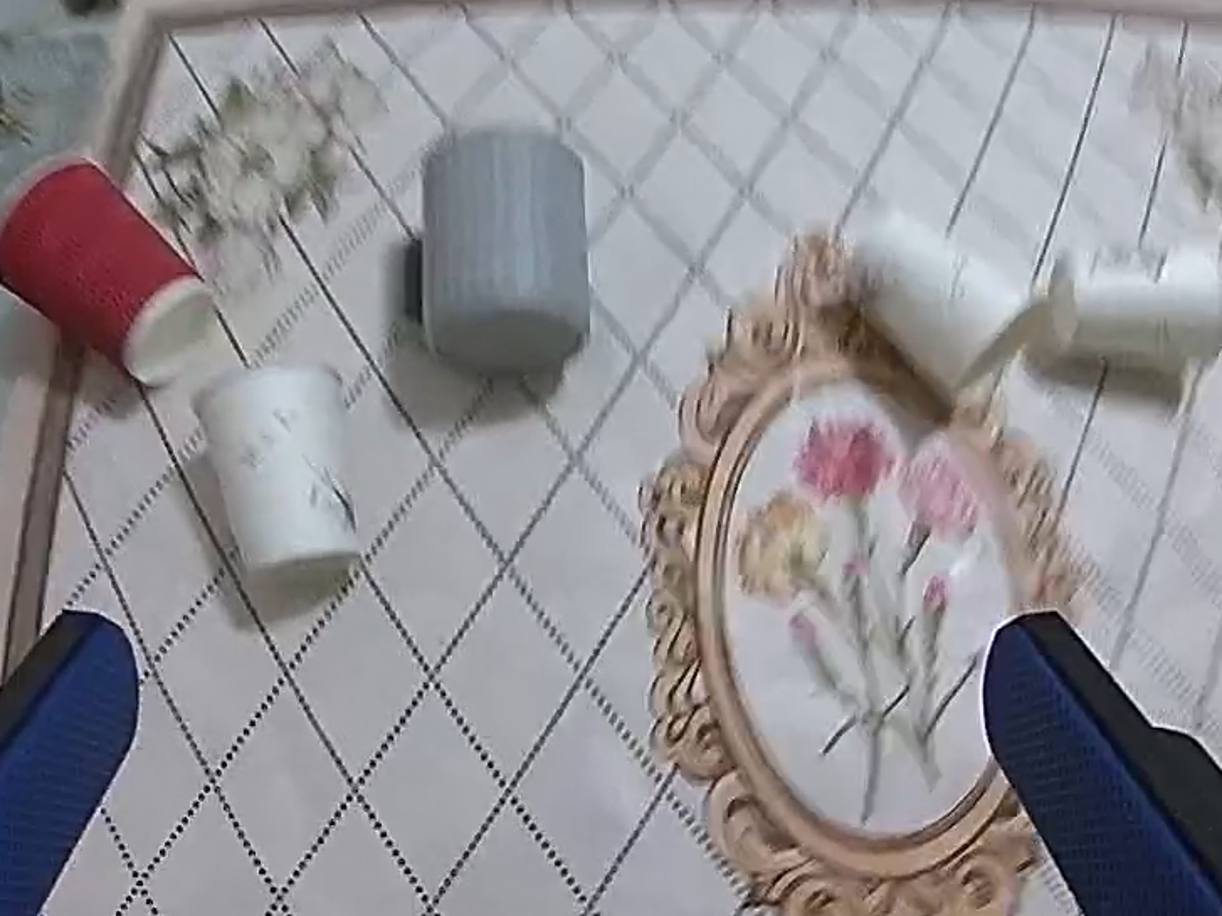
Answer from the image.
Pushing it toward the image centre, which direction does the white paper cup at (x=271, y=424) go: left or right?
right
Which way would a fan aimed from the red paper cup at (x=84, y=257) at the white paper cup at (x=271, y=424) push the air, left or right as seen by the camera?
right
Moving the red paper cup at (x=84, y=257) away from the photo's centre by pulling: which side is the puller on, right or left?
left
